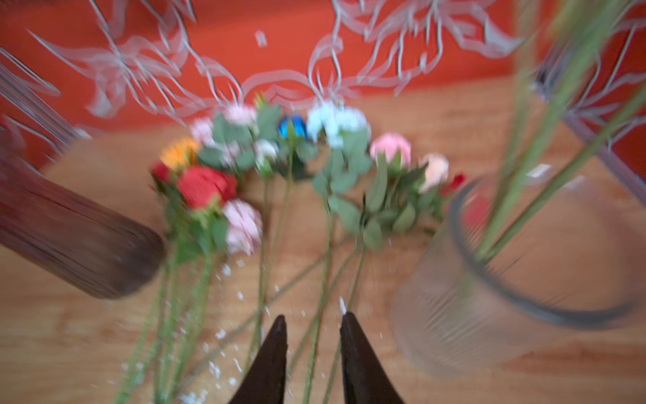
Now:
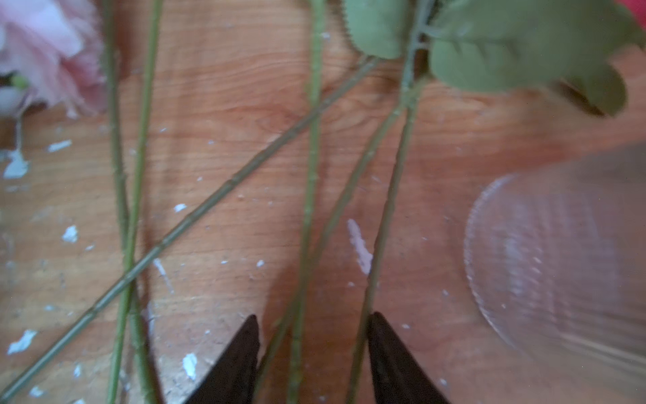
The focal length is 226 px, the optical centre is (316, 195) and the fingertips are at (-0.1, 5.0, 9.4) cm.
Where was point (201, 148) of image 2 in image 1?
[286, 265]
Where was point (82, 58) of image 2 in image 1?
[253, 233]
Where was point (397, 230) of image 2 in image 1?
[360, 304]
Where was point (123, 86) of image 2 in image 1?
[263, 242]
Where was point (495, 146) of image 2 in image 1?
[408, 269]
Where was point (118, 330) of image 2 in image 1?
[252, 334]
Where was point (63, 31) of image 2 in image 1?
[252, 227]
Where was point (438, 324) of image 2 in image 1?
[377, 349]
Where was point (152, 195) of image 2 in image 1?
[269, 282]
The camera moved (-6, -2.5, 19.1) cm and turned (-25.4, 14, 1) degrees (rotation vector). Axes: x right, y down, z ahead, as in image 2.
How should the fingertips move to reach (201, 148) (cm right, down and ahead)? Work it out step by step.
In image 1: (286, 265)
Lens distortion: small, but non-square pixels can throw off triangulation
Estimated depth: about 11.9 cm
Right of the camera: about -6.0 cm
Down from the camera: about -2.3 cm
Offset = (right, down, depth) - fingertips = (-6.0, -2.3, 11.9) - (-0.1, 5.0, 9.4) = (-5.9, -7.3, 2.5) cm
Between the fingers? no
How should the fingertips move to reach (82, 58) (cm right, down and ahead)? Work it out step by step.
In image 1: (253, 233)
Lens distortion: small
Corrected for the turn = (253, 233) rotated by (25.4, -14, -1) degrees = (184, 131)
Parallax in x = 184 - 82 = 102 px
Pixels from centre = 184 - 316 = -132 px
Depth = (focal length * move right - pixels from centre * move ahead) / parallax = (226 * (-6) - (-132) * 19.1) / 102 = (-1356 - (-2521.2)) / 102 = 1165.2 / 102 = 11.4 cm
Right of the camera: about -11.8 cm
Down from the camera: about -6.5 cm
Offset = (right, down, depth) - fingertips = (-11.8, -6.5, 11.4) - (-0.1, 5.0, 9.4) = (-11.7, -11.5, 2.0) cm
Between the fingers? no
